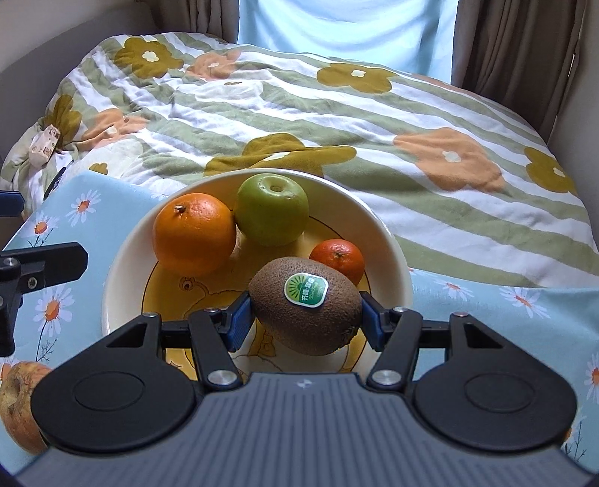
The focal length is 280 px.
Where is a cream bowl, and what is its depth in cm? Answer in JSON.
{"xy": [123, 262], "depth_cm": 17.0}
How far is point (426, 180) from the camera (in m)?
0.518
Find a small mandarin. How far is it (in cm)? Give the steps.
Position in the image: (337, 259)
Edges: (318, 243), (364, 270)
Apparent size = sqrt((364 - 318)**2 + (270 - 243)**2) = 53 px
Actual size ~ 3.5 cm
Depth = focal length * actual size / apparent size = 280 * 3.5 / 53 = 18.5 cm
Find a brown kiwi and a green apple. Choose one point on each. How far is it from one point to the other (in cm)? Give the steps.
Brown kiwi: pixel (304, 305), depth ~ 11.4 cm
Green apple: pixel (272, 209), depth ~ 17.8 cm
Gap across the image ~ 4.9 cm
Depth gap = 17.8 - 11.4 = 6.4 cm
Straight-line distance = sqrt(gap across the image**2 + depth gap**2) = sqrt(4.9**2 + 6.4**2) = 8.1 cm
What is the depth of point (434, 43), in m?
1.007
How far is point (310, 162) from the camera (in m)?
0.529
